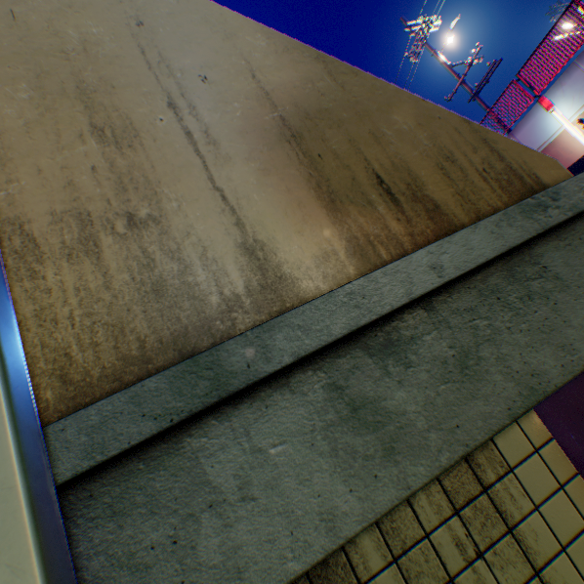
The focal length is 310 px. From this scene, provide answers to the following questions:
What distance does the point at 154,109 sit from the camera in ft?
5.52

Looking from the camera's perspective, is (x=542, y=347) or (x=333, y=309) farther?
(x=542, y=347)

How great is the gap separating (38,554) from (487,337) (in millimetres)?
1645

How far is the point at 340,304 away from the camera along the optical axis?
1260 mm

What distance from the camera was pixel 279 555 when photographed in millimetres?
1021

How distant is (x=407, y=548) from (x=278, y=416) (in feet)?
2.01

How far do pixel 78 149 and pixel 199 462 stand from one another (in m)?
1.56

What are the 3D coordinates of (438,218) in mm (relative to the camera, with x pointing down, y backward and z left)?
(-383, -1598, -758)

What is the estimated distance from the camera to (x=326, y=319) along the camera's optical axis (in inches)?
48.5

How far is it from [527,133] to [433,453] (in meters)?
15.4

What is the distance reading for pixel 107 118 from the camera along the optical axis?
163 cm

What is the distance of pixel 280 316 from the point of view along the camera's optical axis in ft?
4.00

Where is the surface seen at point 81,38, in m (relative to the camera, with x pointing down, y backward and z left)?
(-1.51, -1.83, 1.25)

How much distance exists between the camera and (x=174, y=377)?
1108mm

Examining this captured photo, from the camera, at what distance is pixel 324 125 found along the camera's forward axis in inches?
69.2

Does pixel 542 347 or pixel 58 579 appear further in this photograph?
pixel 542 347

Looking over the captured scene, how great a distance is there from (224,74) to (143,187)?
0.91 m

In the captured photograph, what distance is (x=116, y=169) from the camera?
152 cm

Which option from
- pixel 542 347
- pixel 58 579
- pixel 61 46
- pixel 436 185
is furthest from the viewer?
pixel 61 46

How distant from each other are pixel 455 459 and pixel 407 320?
54 centimetres

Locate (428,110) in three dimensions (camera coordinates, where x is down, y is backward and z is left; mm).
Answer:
(-1112, -1880, -834)

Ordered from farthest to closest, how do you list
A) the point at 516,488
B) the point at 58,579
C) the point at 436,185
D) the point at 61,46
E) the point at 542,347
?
the point at 61,46 > the point at 436,185 > the point at 542,347 > the point at 516,488 > the point at 58,579
